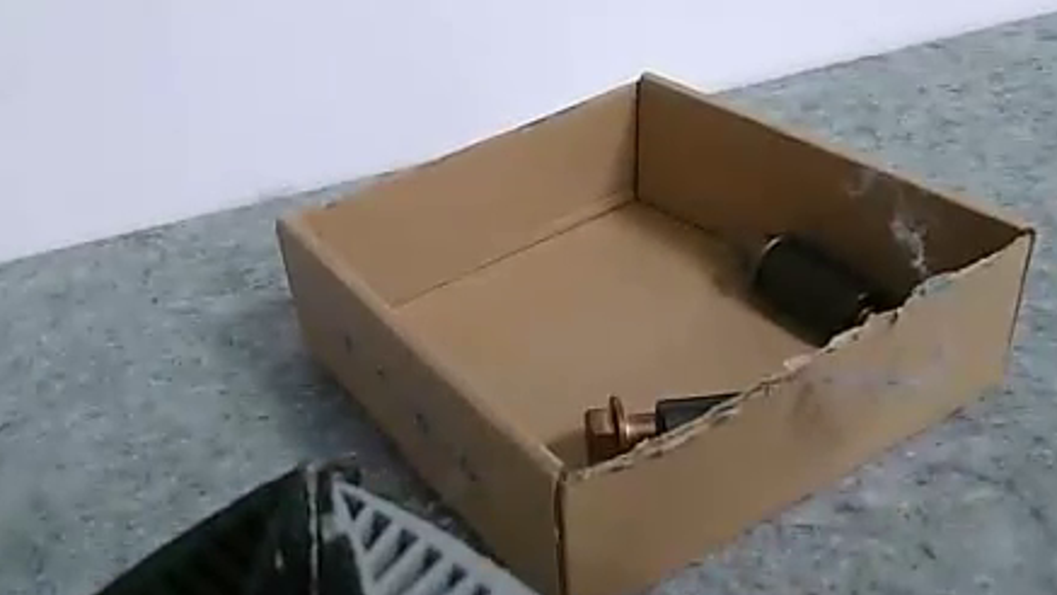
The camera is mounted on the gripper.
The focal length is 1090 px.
**Question:** Would you mind estimating how wide the cardboard box is? Give it in cm.
**Answer:** 15.9

